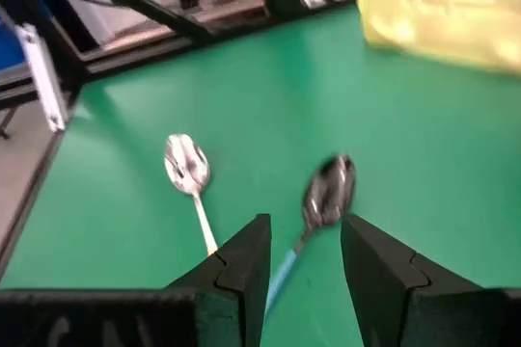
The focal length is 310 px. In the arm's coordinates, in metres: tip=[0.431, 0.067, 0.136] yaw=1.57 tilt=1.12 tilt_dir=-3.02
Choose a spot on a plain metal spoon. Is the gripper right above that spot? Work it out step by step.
Plain metal spoon: at (186, 163)
Where the gripper would land: (340, 341)
Gap right in the image ≈ -0.122 m
Gap up in the image ≈ 0.158 m
Image right, in the arm's axes = (cos(yaw), sin(yaw)) = (cos(1.57), sin(1.57)) = (0.001, 1.000)
Image up, in the arm's axes = (-sin(yaw), cos(yaw)) = (-1.000, 0.001)
Move = gap right × image right + gap up × image up = -0.122 × (0.001, 1.000) + 0.158 × (-1.000, 0.001) = (-0.158, -0.122) m
Target = tip + move = (0.431, 0.067) + (-0.158, -0.122) = (0.273, -0.055) m
Length of the move = √((-0.158)² + (-0.122)²) = 0.200 m
Lined up (within 0.02 m)? 0.200 ≥ 0.02, so no
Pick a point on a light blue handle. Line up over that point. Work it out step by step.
Light blue handle: at (285, 268)
Where the gripper would land: (340, 341)
Gap right in the image ≈ -0.034 m
Gap up in the image ≈ 0.053 m
Image right, in the arm's axes = (cos(yaw), sin(yaw)) = (cos(1.57), sin(1.57)) = (0.001, 1.000)
Image up, in the arm's axes = (-sin(yaw), cos(yaw)) = (-1.000, 0.001)
Move = gap right × image right + gap up × image up = -0.034 × (0.001, 1.000) + 0.053 × (-1.000, 0.001) = (-0.053, -0.034) m
Target = tip + move = (0.431, 0.067) + (-0.053, -0.034) = (0.378, 0.033) m
Length of the move = √((-0.053)² + (-0.034)²) = 0.063 m
Lined up to begin with (within 0.02 m)? 0.063 ≥ 0.02, so no
